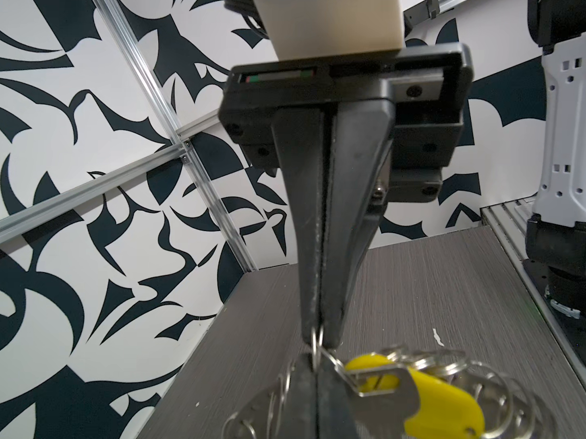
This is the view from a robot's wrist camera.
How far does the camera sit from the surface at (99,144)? Approximately 0.635m.
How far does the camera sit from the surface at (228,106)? Approximately 0.112m.
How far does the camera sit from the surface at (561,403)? Approximately 0.292m.
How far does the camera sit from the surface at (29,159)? Approximately 0.525m.
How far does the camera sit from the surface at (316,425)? Approximately 0.064m.
